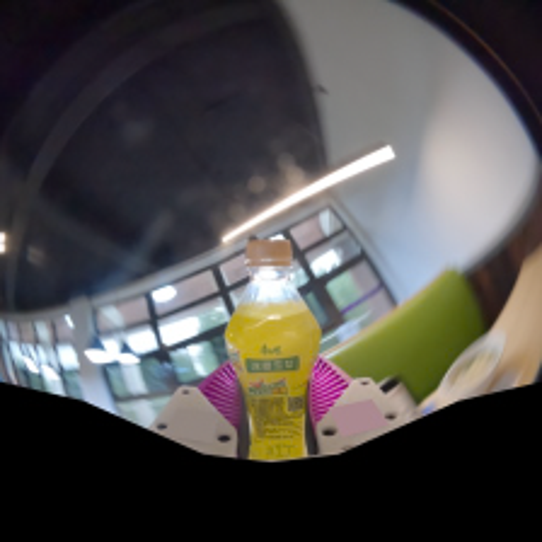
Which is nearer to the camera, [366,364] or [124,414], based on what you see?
[366,364]

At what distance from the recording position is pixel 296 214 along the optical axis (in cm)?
360.2

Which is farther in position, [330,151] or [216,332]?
[216,332]

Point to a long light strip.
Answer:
[310,192]

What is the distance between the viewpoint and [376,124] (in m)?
1.29

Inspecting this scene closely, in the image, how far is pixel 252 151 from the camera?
228.0 cm

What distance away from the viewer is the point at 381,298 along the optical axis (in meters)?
2.98

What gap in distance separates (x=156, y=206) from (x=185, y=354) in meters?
2.25

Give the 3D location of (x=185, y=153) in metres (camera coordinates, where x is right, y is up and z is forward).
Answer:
(-0.974, 1.297, 1.954)

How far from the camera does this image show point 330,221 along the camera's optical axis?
3625 mm

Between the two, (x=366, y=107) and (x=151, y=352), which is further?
(x=151, y=352)

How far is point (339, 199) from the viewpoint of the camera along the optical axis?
3.14 meters

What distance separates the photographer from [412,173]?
1272 millimetres

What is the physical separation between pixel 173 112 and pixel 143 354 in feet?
11.62

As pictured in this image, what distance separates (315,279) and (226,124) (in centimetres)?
251.8

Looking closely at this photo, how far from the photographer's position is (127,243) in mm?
2518

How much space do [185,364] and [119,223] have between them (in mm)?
2305

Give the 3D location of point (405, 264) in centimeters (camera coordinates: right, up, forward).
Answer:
(161.2, 5.9, 219.8)
